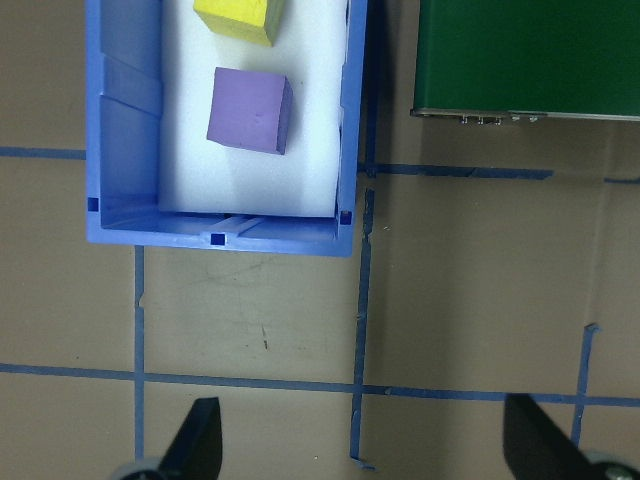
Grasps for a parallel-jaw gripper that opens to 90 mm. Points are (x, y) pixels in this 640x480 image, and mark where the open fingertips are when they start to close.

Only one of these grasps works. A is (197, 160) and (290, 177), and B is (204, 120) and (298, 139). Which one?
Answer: B

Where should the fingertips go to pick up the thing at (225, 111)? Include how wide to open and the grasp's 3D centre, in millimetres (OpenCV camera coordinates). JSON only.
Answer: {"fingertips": [[207, 108], [297, 120]], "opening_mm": 79, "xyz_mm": [-62, -109, 400]}

